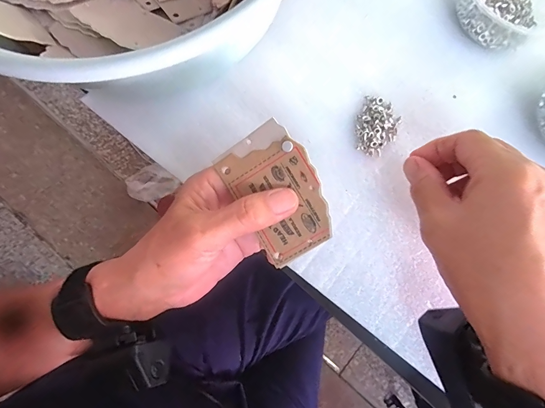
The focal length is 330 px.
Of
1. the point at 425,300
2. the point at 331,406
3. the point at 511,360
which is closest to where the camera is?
the point at 511,360

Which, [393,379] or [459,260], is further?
[393,379]

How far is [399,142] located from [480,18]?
0.135 meters

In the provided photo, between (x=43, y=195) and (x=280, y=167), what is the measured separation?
1104 millimetres

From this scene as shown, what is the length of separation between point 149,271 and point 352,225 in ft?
0.513

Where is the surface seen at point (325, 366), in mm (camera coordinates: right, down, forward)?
(152, 469, 937)

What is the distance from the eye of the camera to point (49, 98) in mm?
1165

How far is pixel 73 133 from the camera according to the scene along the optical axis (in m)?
1.103

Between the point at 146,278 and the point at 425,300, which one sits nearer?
the point at 146,278

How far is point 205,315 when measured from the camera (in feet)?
1.229

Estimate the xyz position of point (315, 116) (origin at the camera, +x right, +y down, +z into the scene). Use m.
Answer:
(0.037, -0.075, 0.279)

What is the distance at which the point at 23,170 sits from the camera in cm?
108.3

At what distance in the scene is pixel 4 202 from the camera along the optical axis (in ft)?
3.467

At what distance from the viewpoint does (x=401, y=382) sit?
0.939m

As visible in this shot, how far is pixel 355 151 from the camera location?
278 mm

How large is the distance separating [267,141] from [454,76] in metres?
0.202

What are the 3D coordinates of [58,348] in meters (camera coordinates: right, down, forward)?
(-0.163, 0.111, 0.248)

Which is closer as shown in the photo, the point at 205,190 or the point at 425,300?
the point at 205,190

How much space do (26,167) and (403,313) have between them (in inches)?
49.57

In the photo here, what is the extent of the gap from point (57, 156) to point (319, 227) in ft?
3.852

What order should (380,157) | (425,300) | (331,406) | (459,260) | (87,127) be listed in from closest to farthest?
(459,260)
(425,300)
(380,157)
(331,406)
(87,127)

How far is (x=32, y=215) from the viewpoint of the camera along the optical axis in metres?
1.037

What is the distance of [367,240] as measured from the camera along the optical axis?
0.261 metres
